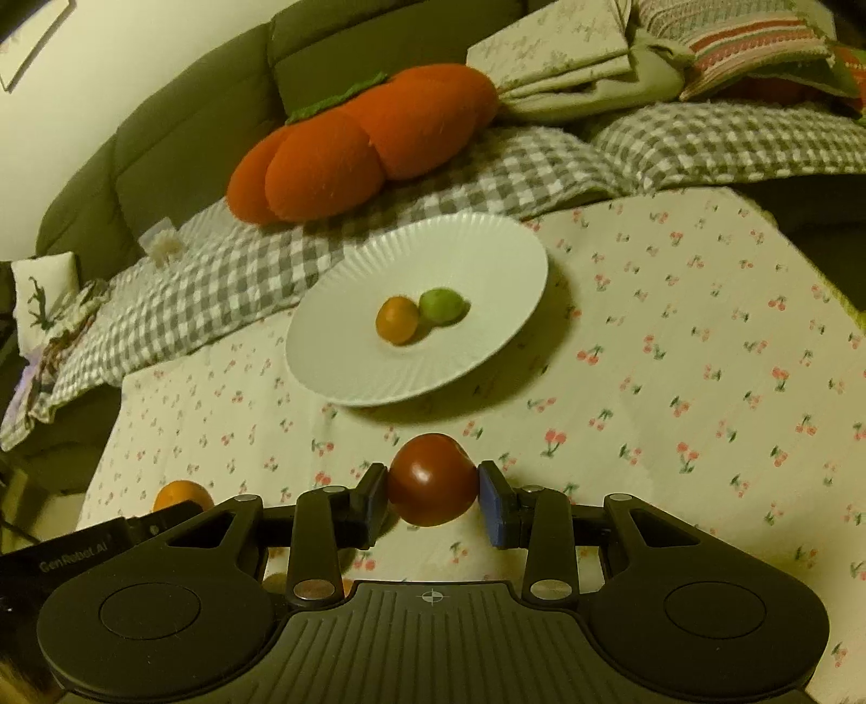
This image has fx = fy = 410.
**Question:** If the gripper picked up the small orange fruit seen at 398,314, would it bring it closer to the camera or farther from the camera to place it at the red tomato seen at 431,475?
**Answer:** closer

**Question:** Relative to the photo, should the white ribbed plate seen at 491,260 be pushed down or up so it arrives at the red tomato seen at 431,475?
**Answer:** down

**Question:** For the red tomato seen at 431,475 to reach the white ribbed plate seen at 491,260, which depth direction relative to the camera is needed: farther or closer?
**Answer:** farther

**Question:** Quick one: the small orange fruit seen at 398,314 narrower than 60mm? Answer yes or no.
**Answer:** Yes.

